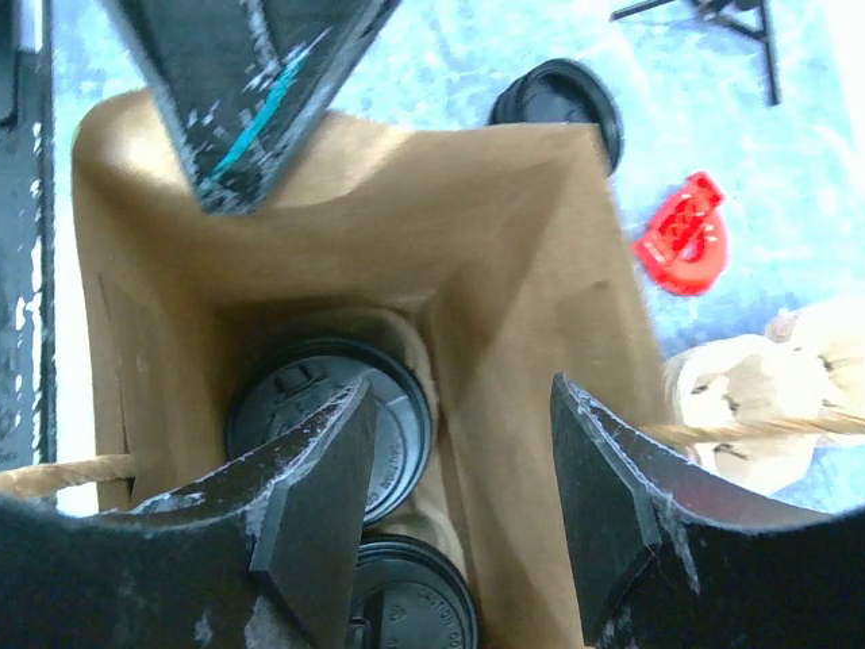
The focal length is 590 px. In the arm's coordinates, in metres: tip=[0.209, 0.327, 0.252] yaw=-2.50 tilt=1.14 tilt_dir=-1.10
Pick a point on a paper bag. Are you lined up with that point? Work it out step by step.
Paper bag: at (445, 226)
Where the gripper would land if lowered vertically: (329, 432)
Offset right in the image ~ 0.003 m
Offset up in the image ~ 0.055 m
Image right, in the arm's axes = (cos(yaw), sin(yaw)) = (cos(-2.50), sin(-2.50)) = (-0.801, -0.598)
Image up, in the arm's axes = (-sin(yaw), cos(yaw)) = (0.598, -0.801)
Move = offset right * image right + offset up * image up = 0.003 * (-0.801, -0.598) + 0.055 * (0.598, -0.801) = (0.030, -0.046) m
Target = tip + move = (0.209, 0.327) + (0.030, -0.046) = (0.239, 0.281) m
Distance to move = sqrt(0.030**2 + (-0.046)**2) = 0.055 m
Lined up (within 0.02 m)? 0.055 >= 0.02, so no
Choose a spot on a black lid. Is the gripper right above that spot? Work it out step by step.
Black lid: at (557, 95)
Where the gripper would land if lowered vertically: (329, 432)
Offset right in the image ~ 0.142 m
Offset up in the image ~ 0.241 m
Image right, in the arm's axes = (cos(yaw), sin(yaw)) = (cos(-2.50), sin(-2.50)) = (-0.801, -0.598)
Image up, in the arm's axes = (-sin(yaw), cos(yaw)) = (0.598, -0.801)
Move = offset right * image right + offset up * image up = 0.142 * (-0.801, -0.598) + 0.241 * (0.598, -0.801) = (0.030, -0.278) m
Target = tip + move = (0.209, 0.327) + (0.030, -0.278) = (0.239, 0.049) m
Distance to move = sqrt(0.030**2 + (-0.278)**2) = 0.280 m
Lined up (within 0.02 m)? 0.280 >= 0.02, so no
